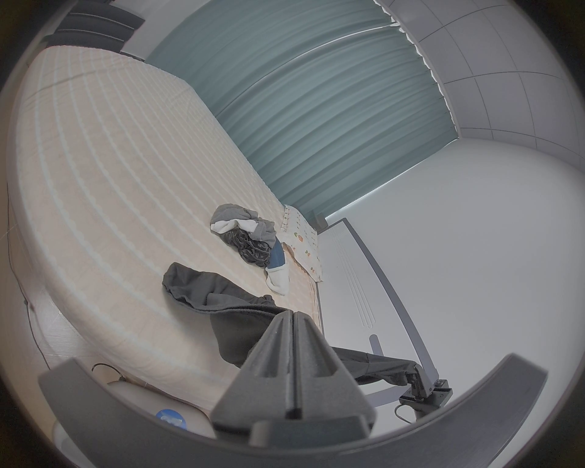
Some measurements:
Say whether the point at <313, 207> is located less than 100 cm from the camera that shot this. No
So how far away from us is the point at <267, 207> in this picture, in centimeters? It's about 113.1 cm away.
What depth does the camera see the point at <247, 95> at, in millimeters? It's roughly 1294 mm from the lens.
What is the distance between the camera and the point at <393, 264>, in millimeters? Around 832 mm.
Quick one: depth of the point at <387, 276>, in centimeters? 79.9 cm or so.
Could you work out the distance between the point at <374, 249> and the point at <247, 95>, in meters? Around 1.888 m.
